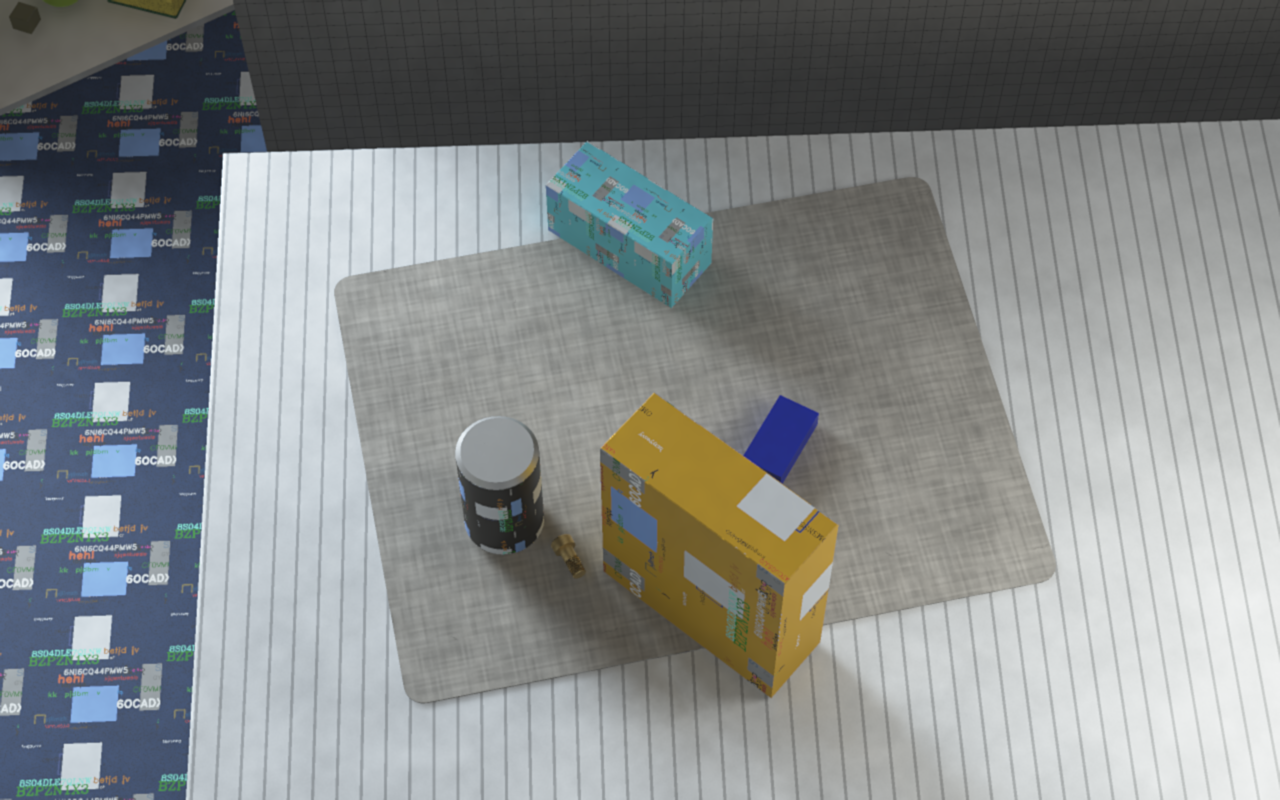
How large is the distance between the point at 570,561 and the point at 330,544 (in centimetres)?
20.1

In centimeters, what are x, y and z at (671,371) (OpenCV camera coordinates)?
(2.7, -2.5, 206.9)

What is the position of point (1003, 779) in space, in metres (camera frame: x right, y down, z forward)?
(0.285, 0.297, 1.883)

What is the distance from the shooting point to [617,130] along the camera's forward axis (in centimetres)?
255.9

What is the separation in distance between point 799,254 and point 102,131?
4.936ft

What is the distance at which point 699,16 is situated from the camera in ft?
7.878

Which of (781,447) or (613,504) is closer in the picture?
(613,504)

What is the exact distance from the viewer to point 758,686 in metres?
1.915

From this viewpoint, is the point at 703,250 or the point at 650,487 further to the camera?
the point at 703,250

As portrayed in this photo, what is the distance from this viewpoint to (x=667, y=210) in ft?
6.783

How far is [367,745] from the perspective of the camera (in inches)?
74.71

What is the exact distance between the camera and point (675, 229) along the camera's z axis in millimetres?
2058

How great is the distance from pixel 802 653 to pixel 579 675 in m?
0.180

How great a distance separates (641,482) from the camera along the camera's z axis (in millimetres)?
1784

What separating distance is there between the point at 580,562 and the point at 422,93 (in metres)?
0.716

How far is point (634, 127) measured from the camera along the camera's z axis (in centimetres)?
255.6

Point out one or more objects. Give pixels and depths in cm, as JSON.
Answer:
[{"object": "can", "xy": [500, 484], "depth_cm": 187.6}, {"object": "bolt", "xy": [568, 554], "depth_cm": 196.4}]

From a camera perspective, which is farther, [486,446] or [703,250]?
[703,250]
